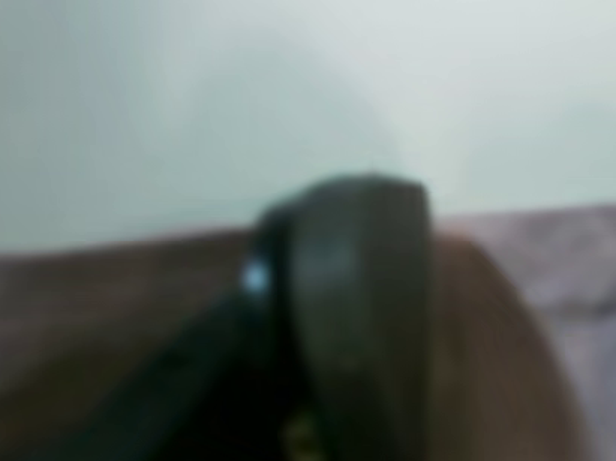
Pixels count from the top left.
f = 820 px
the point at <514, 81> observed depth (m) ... 0.116
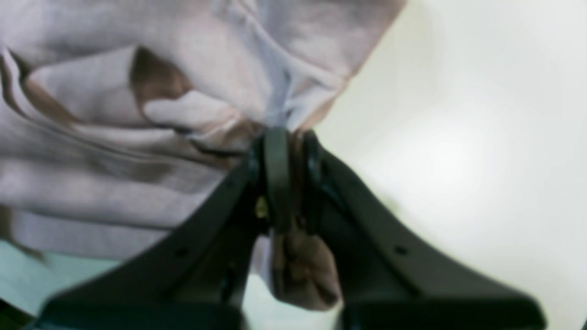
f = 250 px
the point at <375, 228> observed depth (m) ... 0.064
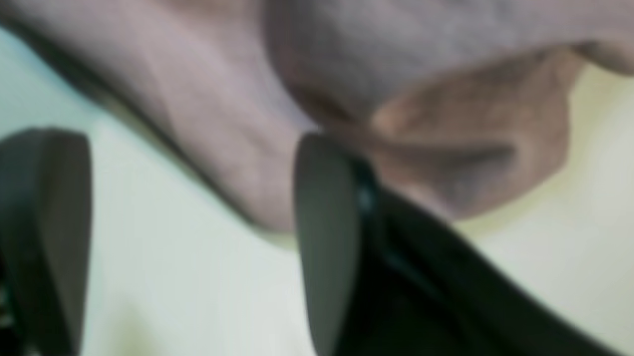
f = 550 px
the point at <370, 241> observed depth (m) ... 0.083
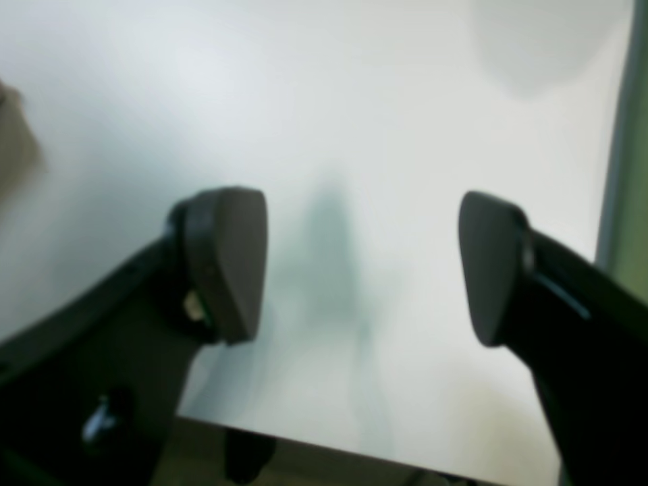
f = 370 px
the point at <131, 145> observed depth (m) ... 0.238
